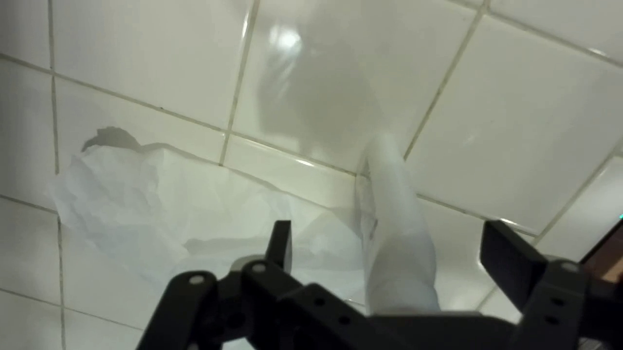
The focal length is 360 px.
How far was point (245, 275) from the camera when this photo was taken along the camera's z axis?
10.7 centimetres

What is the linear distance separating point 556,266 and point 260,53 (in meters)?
0.167

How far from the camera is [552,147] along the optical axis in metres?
0.213

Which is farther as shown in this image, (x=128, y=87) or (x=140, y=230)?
(x=140, y=230)

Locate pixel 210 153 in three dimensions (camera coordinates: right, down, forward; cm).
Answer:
(-6.7, -1.6, 23.2)

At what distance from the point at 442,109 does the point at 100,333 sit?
35.1 cm

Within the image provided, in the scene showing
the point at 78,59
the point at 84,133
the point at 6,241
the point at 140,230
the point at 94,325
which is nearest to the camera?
the point at 78,59

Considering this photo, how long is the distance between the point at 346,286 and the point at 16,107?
0.253 m

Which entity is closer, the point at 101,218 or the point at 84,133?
the point at 84,133

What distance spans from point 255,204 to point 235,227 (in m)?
0.024

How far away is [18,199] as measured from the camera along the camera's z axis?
26.3 cm

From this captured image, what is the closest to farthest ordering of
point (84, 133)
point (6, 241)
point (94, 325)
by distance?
point (84, 133)
point (6, 241)
point (94, 325)

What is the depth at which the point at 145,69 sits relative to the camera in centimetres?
20.8

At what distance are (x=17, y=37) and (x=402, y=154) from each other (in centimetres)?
23.5

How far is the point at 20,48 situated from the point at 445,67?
243 mm

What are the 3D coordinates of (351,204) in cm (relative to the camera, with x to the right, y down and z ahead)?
(2.5, 1.8, 24.2)

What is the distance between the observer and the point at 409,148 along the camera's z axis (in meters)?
0.220

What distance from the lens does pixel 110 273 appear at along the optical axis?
293 mm

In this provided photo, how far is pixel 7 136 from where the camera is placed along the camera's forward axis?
0.237 meters

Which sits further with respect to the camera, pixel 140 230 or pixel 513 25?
pixel 140 230

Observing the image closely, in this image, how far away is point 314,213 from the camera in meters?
0.242

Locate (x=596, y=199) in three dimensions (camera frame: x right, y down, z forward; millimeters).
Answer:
(181, 14, 229)

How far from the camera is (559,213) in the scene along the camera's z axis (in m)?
0.235
